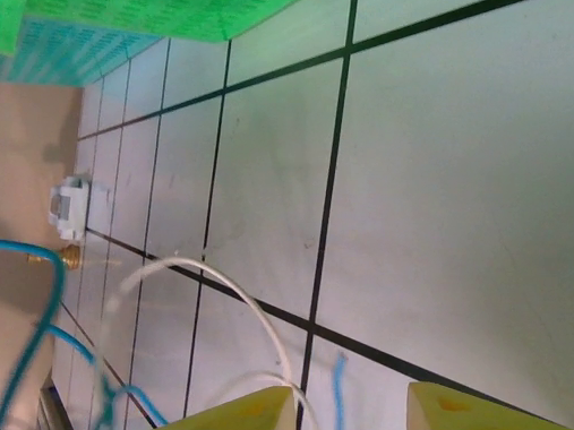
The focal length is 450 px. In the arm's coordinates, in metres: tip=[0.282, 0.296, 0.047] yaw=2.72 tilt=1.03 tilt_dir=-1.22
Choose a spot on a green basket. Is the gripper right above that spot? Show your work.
Green basket: pixel (202, 3)
Going straight down, the gripper lands at: (452, 392)
Offset right in the image ≈ -0.070 m
Offset up in the image ≈ 0.139 m
Image right, in the arm's axes = (cos(yaw), sin(yaw)) = (cos(2.72), sin(2.72)) = (-0.912, 0.409)
Image up, in the arm's axes = (-sin(yaw), cos(yaw)) = (-0.409, -0.912)
Move = offset right · image right + offset up · image up = -0.070 · (-0.912, 0.409) + 0.139 · (-0.409, -0.912) = (0.007, -0.155) m
New position = tip + move = (0.282, 0.296) + (0.007, -0.155) = (0.289, 0.141) m
Length of the move = √(0.007² + (-0.155)²) = 0.155 m
Lined up (within 0.02 m)? 0.155 ≥ 0.02, so no
